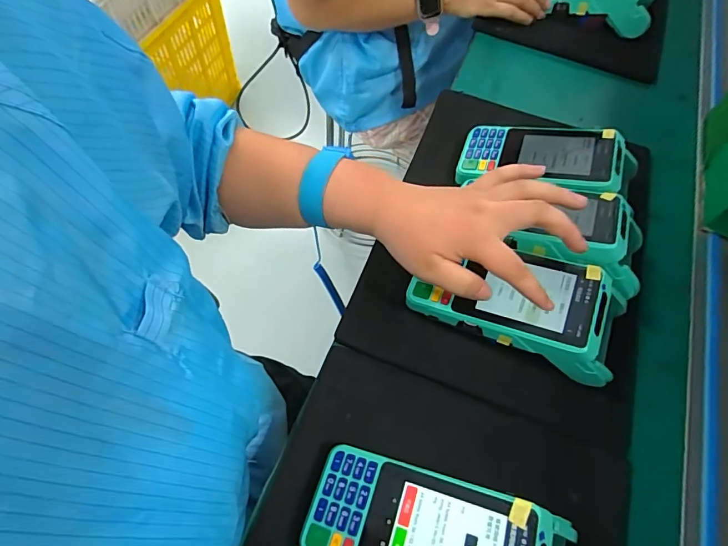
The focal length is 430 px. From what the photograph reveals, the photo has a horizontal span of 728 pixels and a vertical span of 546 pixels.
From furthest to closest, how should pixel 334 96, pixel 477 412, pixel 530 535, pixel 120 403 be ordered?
pixel 334 96, pixel 477 412, pixel 530 535, pixel 120 403

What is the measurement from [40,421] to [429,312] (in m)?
0.273

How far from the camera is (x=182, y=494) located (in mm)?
191

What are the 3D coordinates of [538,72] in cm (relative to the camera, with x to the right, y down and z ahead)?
(24.2, -27.8, 60.4)

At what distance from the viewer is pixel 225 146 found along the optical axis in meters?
0.338

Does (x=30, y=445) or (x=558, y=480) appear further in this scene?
(x=558, y=480)

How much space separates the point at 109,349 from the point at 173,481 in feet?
0.219

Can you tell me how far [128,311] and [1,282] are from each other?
0.049 m

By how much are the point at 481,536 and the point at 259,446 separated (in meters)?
0.214

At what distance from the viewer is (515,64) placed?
23.90 inches

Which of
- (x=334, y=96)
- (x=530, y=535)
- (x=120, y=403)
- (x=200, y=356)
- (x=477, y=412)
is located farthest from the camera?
(x=334, y=96)

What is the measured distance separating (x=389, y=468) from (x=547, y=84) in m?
0.557

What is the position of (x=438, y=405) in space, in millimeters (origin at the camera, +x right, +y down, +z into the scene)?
(60, 107, 351)

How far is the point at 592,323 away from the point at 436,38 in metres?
0.577

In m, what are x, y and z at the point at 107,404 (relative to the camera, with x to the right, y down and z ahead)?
(-0.097, 0.050, 0.165)

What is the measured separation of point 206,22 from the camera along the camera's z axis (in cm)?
135.6

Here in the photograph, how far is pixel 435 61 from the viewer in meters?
0.742

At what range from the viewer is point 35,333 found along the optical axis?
0.476 feet

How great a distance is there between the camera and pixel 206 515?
203 millimetres

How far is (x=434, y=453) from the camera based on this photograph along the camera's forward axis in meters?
0.330

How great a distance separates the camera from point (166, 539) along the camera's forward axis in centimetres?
18.2

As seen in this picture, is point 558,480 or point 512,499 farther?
point 558,480
